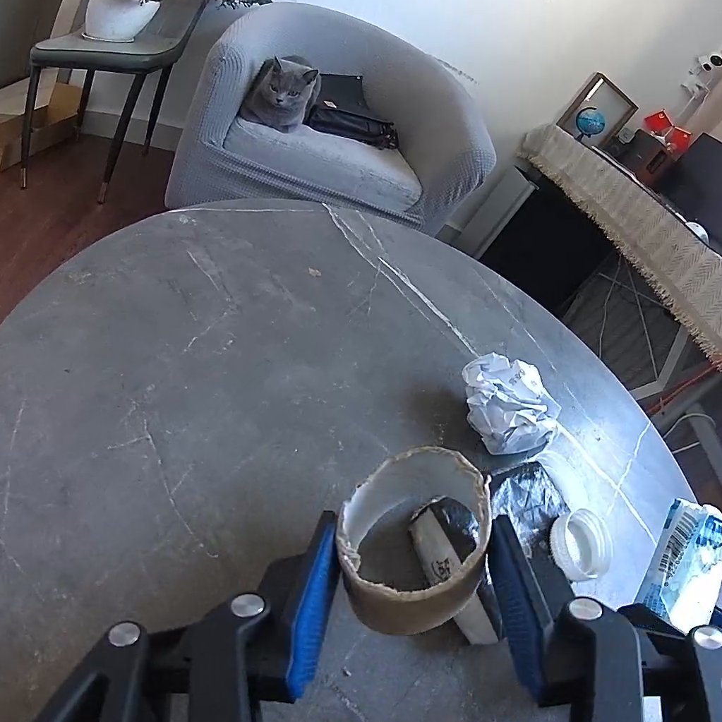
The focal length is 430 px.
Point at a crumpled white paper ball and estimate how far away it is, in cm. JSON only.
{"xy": [507, 403], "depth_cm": 19.7}
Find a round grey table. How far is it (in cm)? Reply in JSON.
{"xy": [136, 385], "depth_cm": 13.3}
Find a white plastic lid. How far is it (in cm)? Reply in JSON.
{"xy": [584, 540], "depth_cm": 16.8}
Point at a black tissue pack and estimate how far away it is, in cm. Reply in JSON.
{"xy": [524, 498], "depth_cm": 17.1}
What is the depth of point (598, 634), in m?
0.066
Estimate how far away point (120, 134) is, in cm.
74.3
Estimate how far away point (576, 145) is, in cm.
118.5
